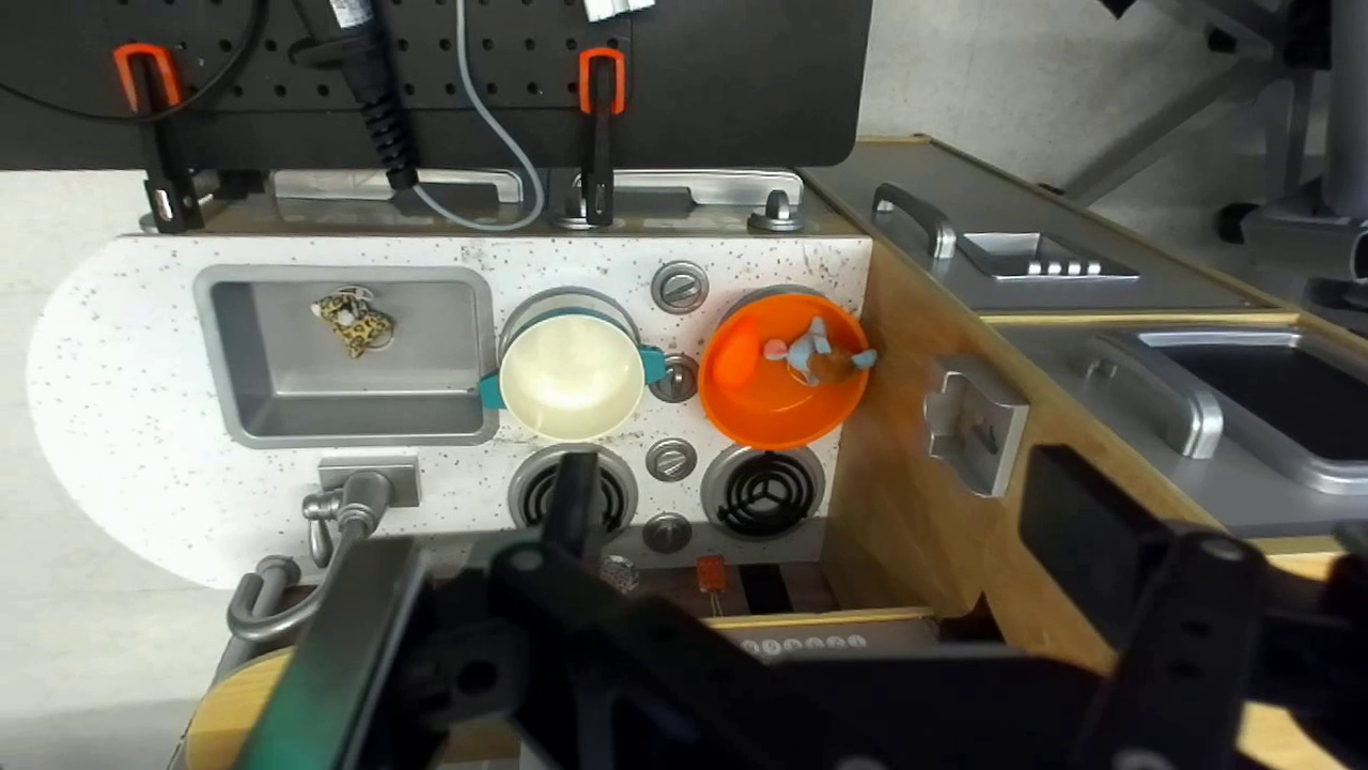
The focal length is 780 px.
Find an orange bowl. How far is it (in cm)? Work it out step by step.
Position in the image: (786, 412)
Endpoints: (783, 294), (783, 449)
Size in pixels = 449 − 294 = 155 px
Real size ≈ 14.2 cm
Depth = focal length × real size ÷ size in pixels = 780 × 14.2 ÷ 155 = 71.5 cm
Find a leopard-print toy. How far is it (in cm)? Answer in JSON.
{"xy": [354, 320], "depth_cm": 79.2}
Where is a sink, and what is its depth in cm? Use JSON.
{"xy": [354, 412], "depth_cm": 81.0}
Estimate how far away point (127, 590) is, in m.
1.424
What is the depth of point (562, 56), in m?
0.491
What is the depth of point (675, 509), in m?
0.818
